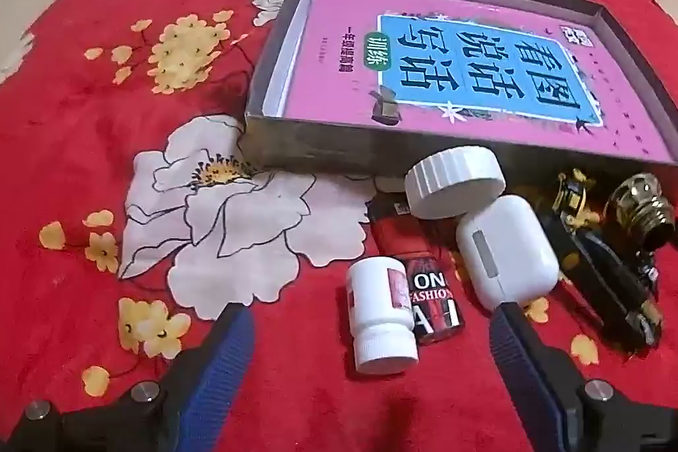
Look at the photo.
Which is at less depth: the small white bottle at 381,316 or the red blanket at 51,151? The small white bottle
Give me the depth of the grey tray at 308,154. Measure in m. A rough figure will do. Around 0.21m
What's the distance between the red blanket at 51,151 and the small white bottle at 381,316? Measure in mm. Around 226mm
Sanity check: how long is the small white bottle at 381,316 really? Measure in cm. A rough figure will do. Around 5cm
